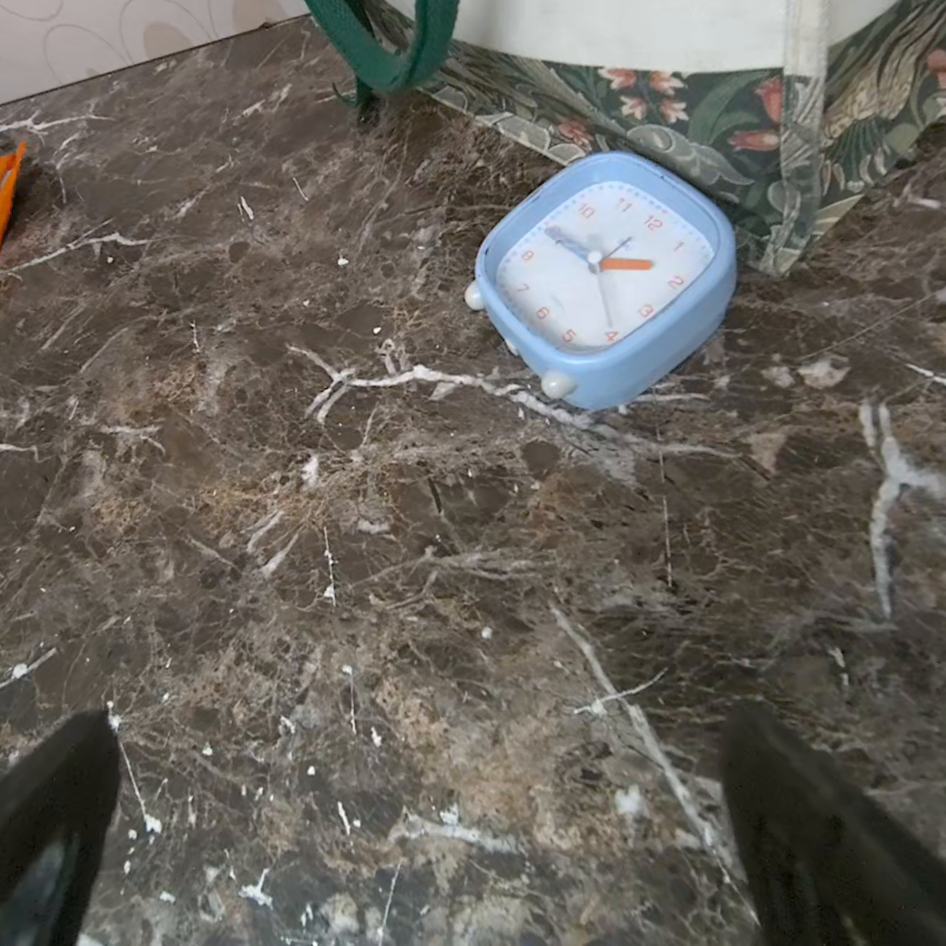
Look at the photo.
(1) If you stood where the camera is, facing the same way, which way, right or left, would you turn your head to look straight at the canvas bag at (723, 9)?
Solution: Right.
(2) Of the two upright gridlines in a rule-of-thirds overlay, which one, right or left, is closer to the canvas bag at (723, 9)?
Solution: Right.
